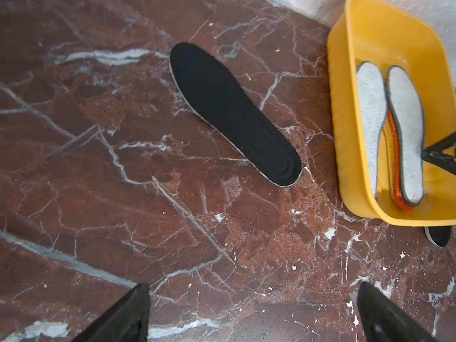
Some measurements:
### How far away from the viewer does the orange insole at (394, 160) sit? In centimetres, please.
The camera depth at the orange insole at (394, 160) is 37.4 centimetres.

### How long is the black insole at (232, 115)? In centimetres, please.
From one end to the other, the black insole at (232, 115) is roughly 23.8 centimetres.

